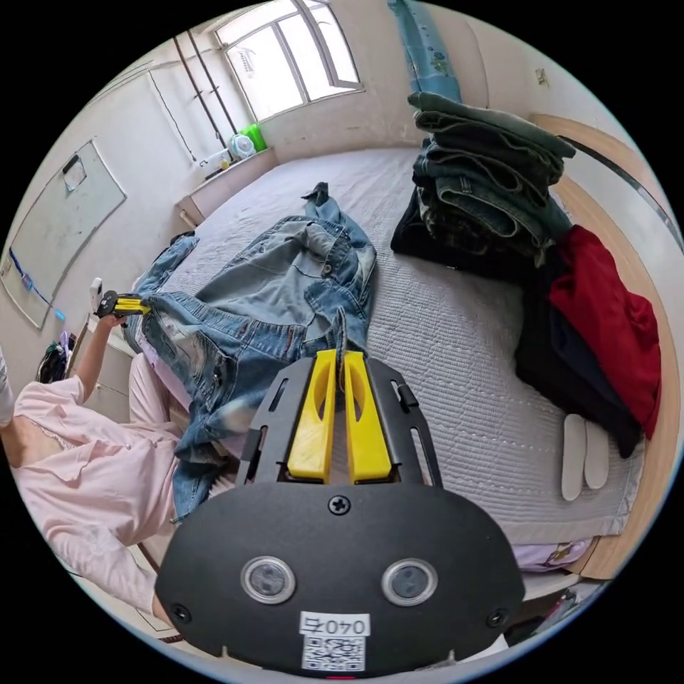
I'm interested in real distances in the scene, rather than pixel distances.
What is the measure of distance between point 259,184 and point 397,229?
5.044 feet

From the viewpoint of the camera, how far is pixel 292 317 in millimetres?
394

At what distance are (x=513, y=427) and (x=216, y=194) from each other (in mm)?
2209

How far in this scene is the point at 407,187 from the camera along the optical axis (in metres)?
0.642

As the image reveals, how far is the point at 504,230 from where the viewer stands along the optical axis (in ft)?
0.655

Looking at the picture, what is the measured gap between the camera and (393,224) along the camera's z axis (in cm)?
51.4

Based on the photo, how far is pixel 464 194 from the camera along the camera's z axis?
0.646 ft

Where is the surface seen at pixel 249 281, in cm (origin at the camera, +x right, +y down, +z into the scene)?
(-25.7, -18.6, 48.9)

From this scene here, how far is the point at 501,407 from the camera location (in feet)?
0.794

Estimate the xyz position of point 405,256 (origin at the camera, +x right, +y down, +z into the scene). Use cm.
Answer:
(14.7, -22.4, 43.6)

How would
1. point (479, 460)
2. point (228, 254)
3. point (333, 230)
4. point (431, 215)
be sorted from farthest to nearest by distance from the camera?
point (228, 254)
point (333, 230)
point (431, 215)
point (479, 460)

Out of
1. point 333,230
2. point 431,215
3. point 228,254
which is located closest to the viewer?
point 431,215

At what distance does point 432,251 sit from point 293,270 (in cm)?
33.4

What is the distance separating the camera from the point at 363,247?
44.9 centimetres

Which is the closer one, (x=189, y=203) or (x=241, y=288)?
(x=241, y=288)

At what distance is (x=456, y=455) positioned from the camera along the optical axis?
23.1 centimetres

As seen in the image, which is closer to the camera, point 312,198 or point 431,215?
point 431,215

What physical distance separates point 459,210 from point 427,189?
68 mm

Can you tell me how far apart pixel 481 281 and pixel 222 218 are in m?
1.440

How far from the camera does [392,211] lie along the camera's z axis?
0.555 meters

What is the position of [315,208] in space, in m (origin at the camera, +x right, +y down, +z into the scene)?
(-0.108, -0.537, 0.643)

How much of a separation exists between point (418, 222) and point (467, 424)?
0.405 metres
